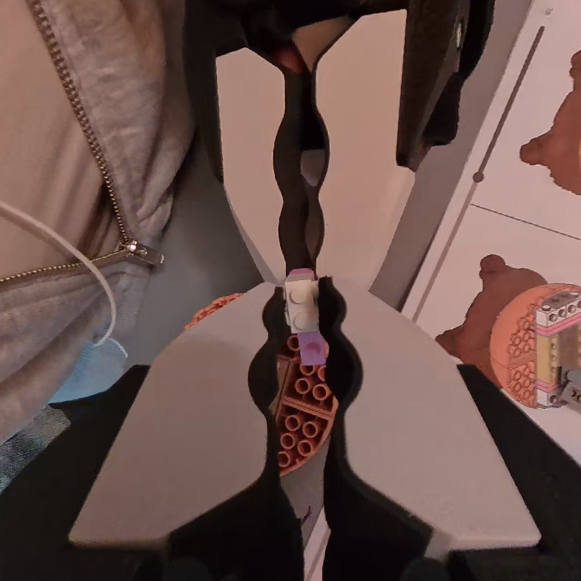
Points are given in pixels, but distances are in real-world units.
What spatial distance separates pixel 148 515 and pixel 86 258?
16.7cm

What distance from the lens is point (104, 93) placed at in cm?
20.1

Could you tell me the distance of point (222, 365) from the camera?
0.09m

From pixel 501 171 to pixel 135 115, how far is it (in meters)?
0.17

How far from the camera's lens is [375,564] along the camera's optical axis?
0.708ft

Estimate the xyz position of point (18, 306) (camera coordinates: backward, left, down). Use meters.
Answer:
(-0.183, 0.105, 0.008)

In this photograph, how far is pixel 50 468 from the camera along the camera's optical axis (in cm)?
7.2

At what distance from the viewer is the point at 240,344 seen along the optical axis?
0.10 m

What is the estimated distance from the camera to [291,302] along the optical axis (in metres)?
0.14

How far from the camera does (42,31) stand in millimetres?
178

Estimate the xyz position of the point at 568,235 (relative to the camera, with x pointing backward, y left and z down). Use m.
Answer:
(-0.203, -0.124, -0.023)

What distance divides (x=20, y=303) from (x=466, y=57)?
0.631 feet

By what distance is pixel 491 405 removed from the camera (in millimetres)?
82

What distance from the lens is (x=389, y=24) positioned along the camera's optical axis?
13.0 cm

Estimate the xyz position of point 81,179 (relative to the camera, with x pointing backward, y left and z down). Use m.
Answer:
(-0.203, 0.088, -0.045)
